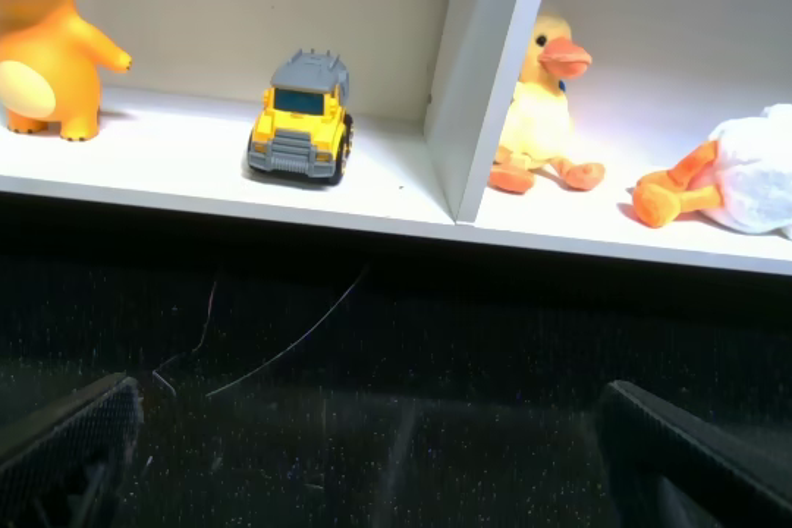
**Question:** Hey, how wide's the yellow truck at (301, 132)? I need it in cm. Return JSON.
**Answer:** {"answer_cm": 6.0}

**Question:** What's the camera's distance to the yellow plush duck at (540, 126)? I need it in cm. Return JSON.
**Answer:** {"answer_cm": 34.5}

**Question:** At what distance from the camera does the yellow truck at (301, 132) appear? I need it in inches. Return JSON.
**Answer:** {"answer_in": 11.5}

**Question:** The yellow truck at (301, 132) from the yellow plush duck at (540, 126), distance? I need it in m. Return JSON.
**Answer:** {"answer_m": 0.179}

